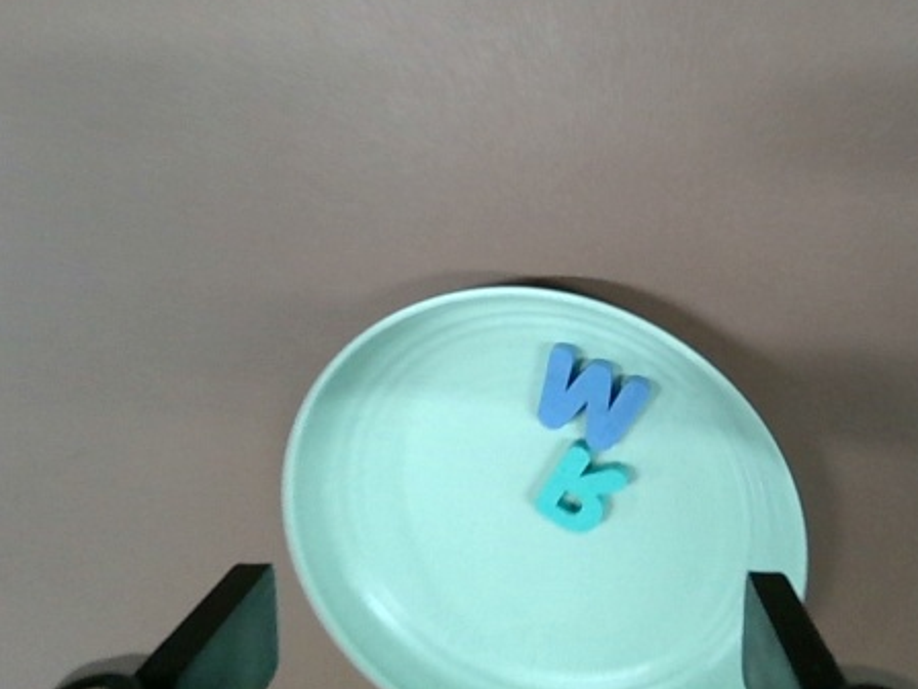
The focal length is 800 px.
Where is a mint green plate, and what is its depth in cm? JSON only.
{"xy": [412, 587], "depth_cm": 33.5}
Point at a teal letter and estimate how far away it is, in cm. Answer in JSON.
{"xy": [576, 491], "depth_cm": 30.1}
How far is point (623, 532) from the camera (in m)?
0.309
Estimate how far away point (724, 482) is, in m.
0.292
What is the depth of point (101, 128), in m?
0.314
